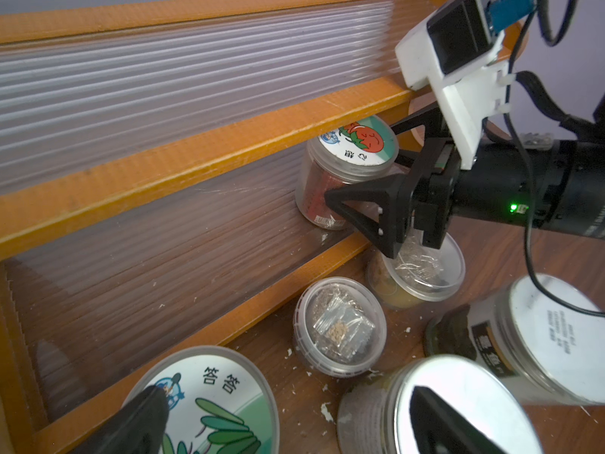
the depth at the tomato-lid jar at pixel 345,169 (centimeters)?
23.0
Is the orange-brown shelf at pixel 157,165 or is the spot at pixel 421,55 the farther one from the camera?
spot at pixel 421,55
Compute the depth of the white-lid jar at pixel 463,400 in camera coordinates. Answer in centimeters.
14.9
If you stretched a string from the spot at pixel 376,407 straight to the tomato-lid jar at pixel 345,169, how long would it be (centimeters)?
16.8
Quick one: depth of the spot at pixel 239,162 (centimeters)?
12.4
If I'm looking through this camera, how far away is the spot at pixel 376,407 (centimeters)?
15.7
